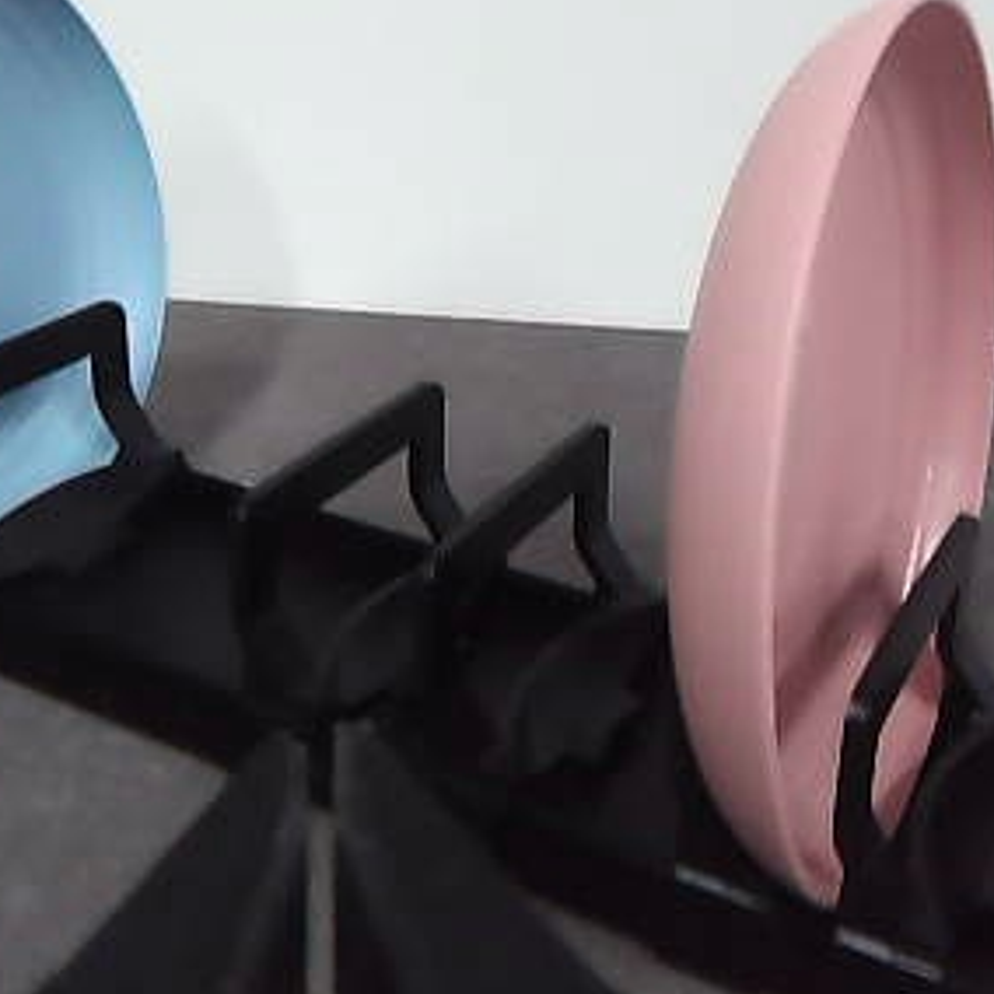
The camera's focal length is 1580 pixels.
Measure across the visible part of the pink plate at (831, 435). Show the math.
Actual size ≈ 17.2 cm
Edge pixels: (788, 880), (875, 5)
Apparent size = sqrt((875 - 788)^2 + (880 - 5)^2) = 879 px
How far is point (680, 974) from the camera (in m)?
0.356
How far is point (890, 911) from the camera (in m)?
0.337
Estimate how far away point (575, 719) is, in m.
0.417
